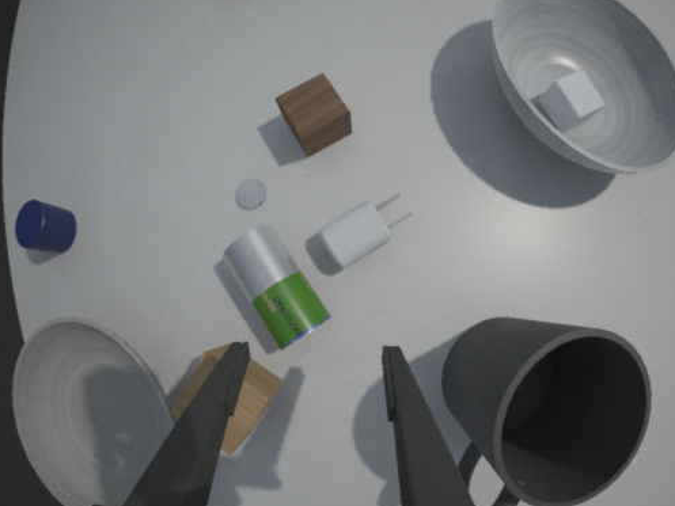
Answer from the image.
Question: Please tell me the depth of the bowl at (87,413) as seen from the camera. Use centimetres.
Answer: 22.1 centimetres

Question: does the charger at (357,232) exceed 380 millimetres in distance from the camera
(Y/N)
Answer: N

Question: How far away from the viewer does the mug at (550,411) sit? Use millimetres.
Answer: 188 millimetres

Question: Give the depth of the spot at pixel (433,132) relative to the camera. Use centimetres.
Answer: 23.0 centimetres

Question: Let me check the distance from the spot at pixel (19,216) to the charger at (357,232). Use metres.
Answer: 0.233 metres

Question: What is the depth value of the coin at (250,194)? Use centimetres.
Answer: 23.1 centimetres

